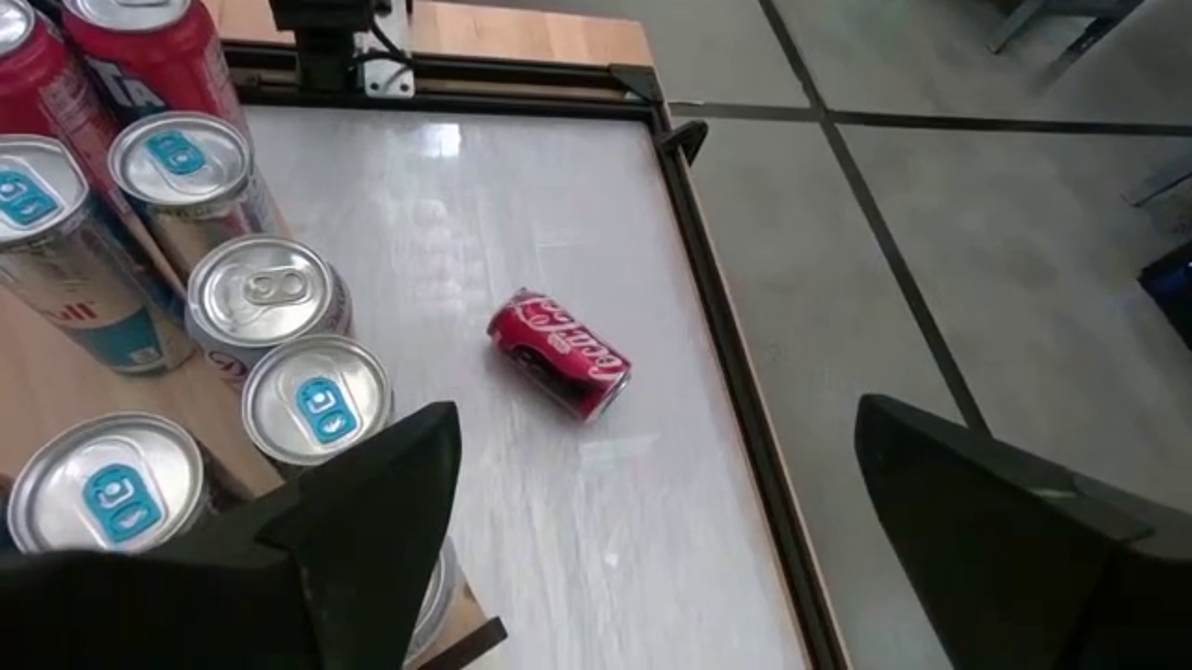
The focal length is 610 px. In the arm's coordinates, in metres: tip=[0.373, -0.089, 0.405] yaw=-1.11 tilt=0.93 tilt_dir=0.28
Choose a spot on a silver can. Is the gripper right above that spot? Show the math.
Silver can: at (179, 157)
Going straight down, the gripper lands at: (480, 635)
Error right in the picture ~ -0.164 m
Error up in the picture ~ 0.156 m
Picture right, in the arm's axes = (cos(yaw), sin(yaw)) = (cos(-1.11), sin(-1.11)) = (0.445, -0.896)
Picture up, in the arm's axes = (-sin(yaw), cos(yaw)) = (0.896, 0.445)
Move = error right * picture right + error up * picture up = -0.164 * (0.445, -0.896) + 0.156 * (0.896, 0.445) = (0.067, 0.216) m
Goal = tip + move = (0.373, -0.089) + (0.067, 0.216) = (0.440, 0.127) m
Length of the move = sqrt(0.067**2 + 0.216**2) = 0.226 m
Lined up (within 0.02 m)? 0.226 >= 0.02, so no
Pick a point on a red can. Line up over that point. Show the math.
Red can: at (548, 343)
Going straight down, the gripper lands at: (480, 635)
Error right in the picture ~ 0.030 m
Error up in the picture ~ 0.213 m
Picture right, in the arm's axes = (cos(yaw), sin(yaw)) = (cos(-1.11), sin(-1.11)) = (0.445, -0.896)
Picture up, in the arm's axes = (-sin(yaw), cos(yaw)) = (0.896, 0.445)
Move = error right * picture right + error up * picture up = 0.030 * (0.445, -0.896) + 0.213 * (0.896, 0.445) = (0.204, 0.068) m
Goal = tip + move = (0.373, -0.089) + (0.204, 0.068) = (0.577, -0.021) m
Length of the move = sqrt(0.204**2 + 0.068**2) = 0.215 m
Lined up before moving (within 0.02 m)? 0.215 >= 0.02, so no
